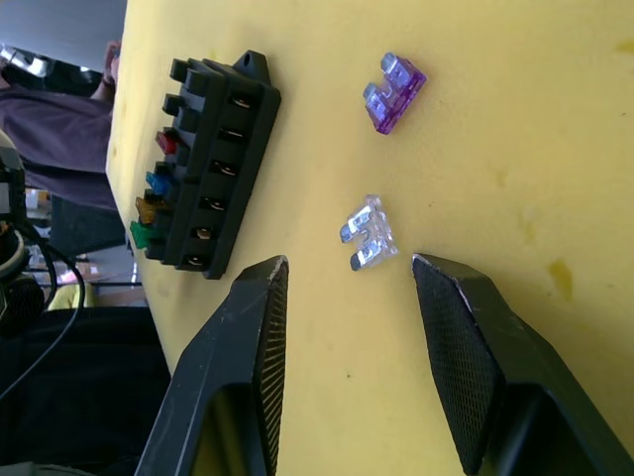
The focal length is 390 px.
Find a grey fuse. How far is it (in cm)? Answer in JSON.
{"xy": [368, 233], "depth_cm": 11.3}
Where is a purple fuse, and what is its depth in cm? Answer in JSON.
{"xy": [394, 92], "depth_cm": 10.5}
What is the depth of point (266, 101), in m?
0.16
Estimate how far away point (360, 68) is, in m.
0.12
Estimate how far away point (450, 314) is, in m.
0.08
